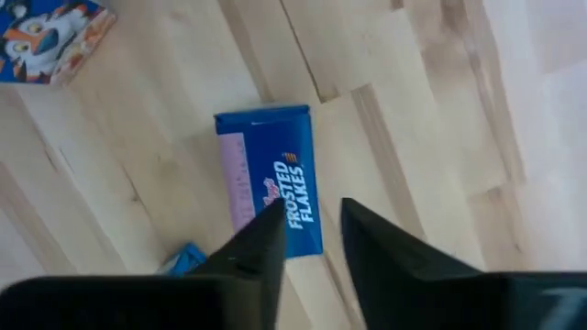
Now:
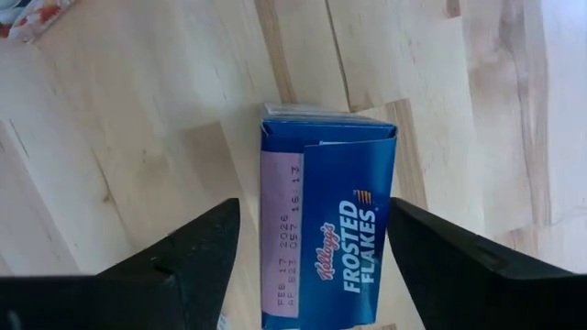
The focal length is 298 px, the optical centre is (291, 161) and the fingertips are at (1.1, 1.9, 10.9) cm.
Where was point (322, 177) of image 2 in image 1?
[259, 147]
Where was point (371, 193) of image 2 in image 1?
[295, 154]
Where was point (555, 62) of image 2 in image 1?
[500, 33]
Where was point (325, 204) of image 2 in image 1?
[263, 165]
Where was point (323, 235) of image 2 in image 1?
[266, 187]
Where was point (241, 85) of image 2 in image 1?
[227, 92]
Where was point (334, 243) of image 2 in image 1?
[275, 192]
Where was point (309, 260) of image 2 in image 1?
[260, 207]
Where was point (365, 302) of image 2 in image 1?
[309, 235]
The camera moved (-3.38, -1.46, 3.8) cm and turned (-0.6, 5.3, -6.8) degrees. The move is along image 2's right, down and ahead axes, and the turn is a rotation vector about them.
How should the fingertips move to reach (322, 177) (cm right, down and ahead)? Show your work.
In image 1: (259, 147)
Lens distortion: small
Corrected for the turn = (259, 147) rotated by (0.6, -5.3, 6.8) degrees = (233, 138)
Parallax in x = 233 − 322 = -89 px
Pixels from centre = 233 − 291 = -58 px
Depth = (focal length × move right − pixels from centre × move ahead) / parallax = (298 × (-3.38) − (-58) × 3.8) / (-89) = (-1007.24 − (-220.4)) / (-89) = -786.84 / (-89) = 8.8 cm
Right of the camera = (x − centre x) × depth / focal length = (322 − 291) × 8.8 / 298 = 0.9 cm
Down from the camera = (y − centre y) × depth / focal length = (177 − 161) × 8.8 / 298 = 0.5 cm
From the fingertips = (right, down, depth) − fingertips = (0.9, 0.5, 8.8) − (1.1, 1.9, 10.9) = (-0.2, -1.4, -2.1) cm
Between the fingers? no
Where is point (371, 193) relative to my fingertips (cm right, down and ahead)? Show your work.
In image 1: (295, 154)
Lens distortion: small
Corrected for the turn = (295, 154) rotated by (0.6, -5.3, 6.8) degrees = (268, 150)
Parallax in x = 268 − 371 = -103 px
Pixels from centre = 268 − 291 = -23 px
Depth = (focal length × move right − pixels from centre × move ahead) / parallax = (298 × (-3.38) − (-23) × 3.8) / (-103) = (-1007.24 − (-87.4)) / (-103) = -919.84 / (-103) = 8.9 cm
Right of the camera = (x − centre x) × depth / focal length = (371 − 291) × 8.9 / 298 = 2.4 cm
Down from the camera = (y − centre y) × depth / focal length = (193 − 161) × 8.9 / 298 = 1.0 cm
From the fingertips = (right, down, depth) − fingertips = (2.4, 1.0, 8.9) − (1.1, 1.9, 10.9) = (1.3, -0.9, -2.0) cm
Between the fingers? maybe
